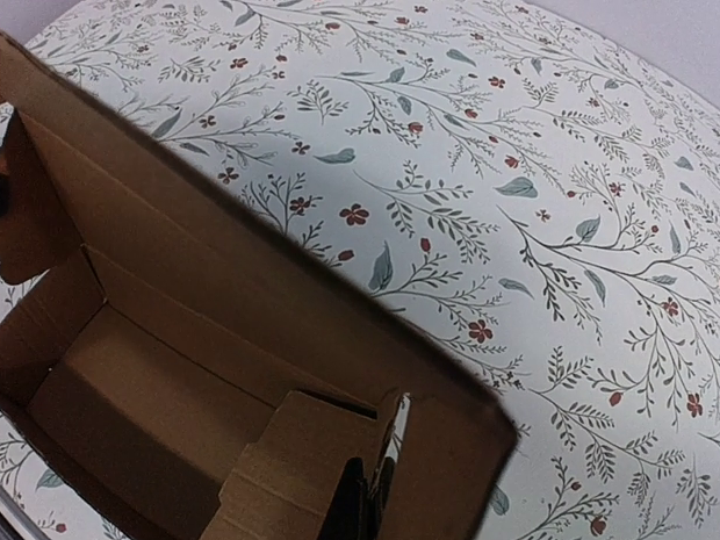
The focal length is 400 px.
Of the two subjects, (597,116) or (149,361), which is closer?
(149,361)

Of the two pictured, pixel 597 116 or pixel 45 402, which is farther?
pixel 597 116

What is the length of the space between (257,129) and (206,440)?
21.6cm

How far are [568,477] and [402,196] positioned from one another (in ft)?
0.67

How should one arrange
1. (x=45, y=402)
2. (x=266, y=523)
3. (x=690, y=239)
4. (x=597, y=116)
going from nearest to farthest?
(x=266, y=523) → (x=45, y=402) → (x=690, y=239) → (x=597, y=116)

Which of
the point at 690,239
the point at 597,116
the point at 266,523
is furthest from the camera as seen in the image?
the point at 597,116

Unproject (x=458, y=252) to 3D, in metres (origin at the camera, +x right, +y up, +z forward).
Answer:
(0.061, 0.011, 0.241)

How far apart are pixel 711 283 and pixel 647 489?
0.18 m

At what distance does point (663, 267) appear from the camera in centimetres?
24.6

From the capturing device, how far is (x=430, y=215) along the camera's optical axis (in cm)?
25.2

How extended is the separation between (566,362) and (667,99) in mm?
390

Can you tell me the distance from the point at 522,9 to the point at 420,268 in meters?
0.41

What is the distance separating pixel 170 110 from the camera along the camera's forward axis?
0.29 metres

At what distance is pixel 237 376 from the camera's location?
0.594ft

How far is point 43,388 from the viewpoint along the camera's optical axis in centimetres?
17.8

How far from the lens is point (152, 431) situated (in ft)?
0.58

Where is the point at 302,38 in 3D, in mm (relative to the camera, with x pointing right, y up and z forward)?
(-56, 222, 335)

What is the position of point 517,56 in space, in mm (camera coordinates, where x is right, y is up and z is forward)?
(161, 220, 345)

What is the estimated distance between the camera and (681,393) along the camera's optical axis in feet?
0.67

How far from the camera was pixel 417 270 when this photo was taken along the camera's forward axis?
9.23 inches

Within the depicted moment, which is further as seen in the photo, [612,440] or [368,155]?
[368,155]

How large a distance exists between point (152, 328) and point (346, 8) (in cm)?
37.2

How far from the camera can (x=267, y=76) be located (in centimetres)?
30.8
